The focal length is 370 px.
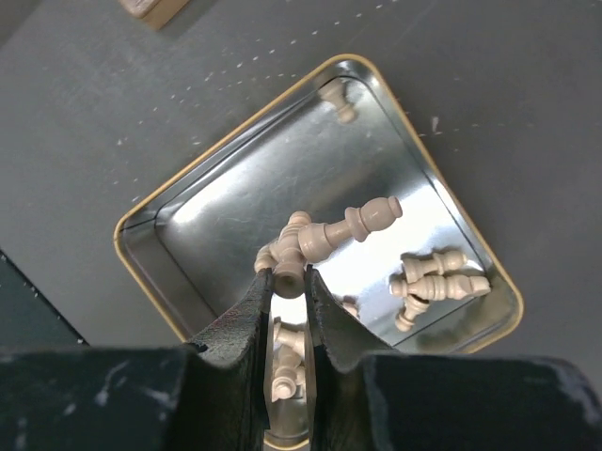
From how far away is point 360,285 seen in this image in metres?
0.266

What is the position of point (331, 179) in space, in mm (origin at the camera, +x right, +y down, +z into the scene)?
(21, -33, 254)

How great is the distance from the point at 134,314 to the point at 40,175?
126 mm

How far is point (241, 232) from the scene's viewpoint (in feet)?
0.871

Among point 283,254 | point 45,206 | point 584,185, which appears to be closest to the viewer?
point 283,254

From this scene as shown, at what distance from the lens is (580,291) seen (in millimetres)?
256

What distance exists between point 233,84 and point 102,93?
0.095 meters

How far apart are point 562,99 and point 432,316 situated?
0.167 meters

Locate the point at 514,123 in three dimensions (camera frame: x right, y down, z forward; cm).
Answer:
(14.1, -6.9, 24.0)

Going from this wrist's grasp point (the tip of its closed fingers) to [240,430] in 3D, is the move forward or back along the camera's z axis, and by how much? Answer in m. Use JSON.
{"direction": "back", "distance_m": 0.087}

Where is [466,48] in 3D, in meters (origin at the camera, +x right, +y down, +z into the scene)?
(0.106, -0.116, 0.234)

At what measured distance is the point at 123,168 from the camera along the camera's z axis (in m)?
0.267

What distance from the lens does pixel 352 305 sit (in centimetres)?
26.7

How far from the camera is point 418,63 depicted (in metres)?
0.238

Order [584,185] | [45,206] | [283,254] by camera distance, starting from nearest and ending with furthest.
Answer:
1. [283,254]
2. [584,185]
3. [45,206]

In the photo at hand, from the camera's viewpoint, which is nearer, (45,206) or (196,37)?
(196,37)

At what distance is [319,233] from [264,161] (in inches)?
4.31

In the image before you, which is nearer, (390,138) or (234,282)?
(390,138)

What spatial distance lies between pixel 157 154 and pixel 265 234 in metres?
0.096

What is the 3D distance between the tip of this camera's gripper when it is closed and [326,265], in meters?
0.118

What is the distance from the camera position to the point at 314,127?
24.8 cm

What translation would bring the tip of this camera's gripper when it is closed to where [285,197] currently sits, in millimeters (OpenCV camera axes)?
(-7, -42, 110)

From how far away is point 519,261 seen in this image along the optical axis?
256 millimetres

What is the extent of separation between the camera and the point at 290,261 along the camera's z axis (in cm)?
15.1

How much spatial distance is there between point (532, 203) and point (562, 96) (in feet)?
0.231

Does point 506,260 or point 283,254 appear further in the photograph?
point 506,260

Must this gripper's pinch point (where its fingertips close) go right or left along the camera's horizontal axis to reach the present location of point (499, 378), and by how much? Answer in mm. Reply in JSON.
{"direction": "right", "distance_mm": 22}
